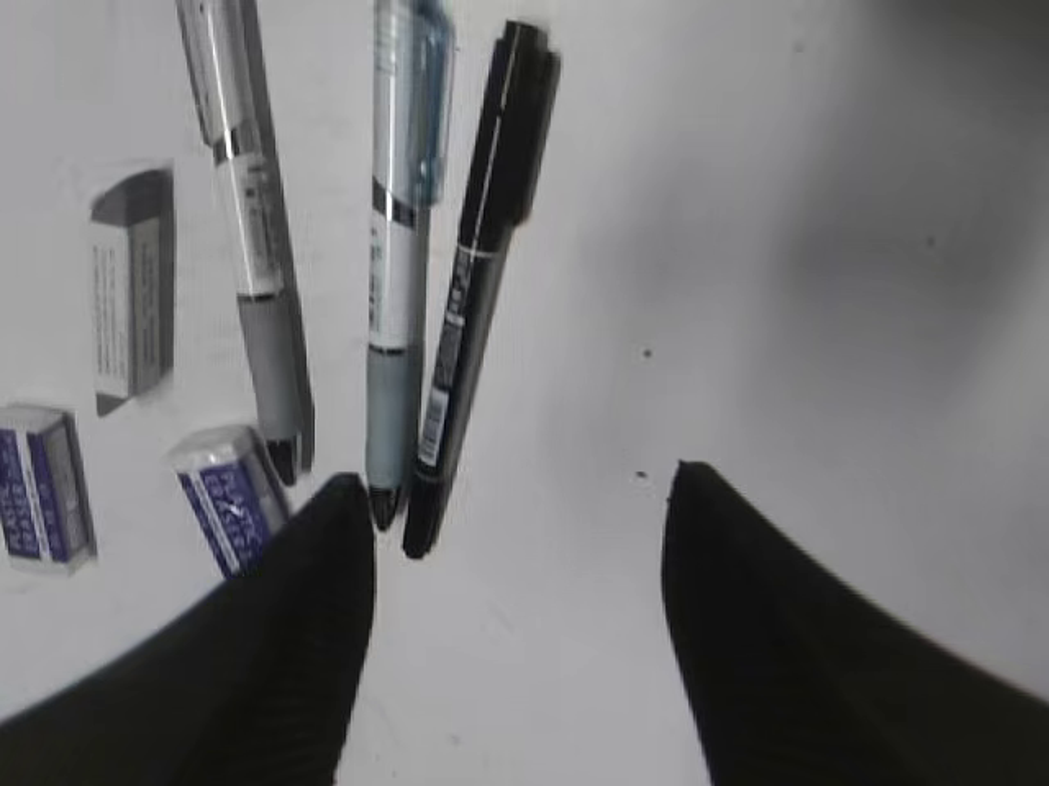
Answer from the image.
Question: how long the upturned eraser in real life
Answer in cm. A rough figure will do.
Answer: 6 centimeters.

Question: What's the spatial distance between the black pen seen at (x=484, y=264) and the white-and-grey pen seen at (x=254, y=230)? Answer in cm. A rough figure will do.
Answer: 5 centimeters.

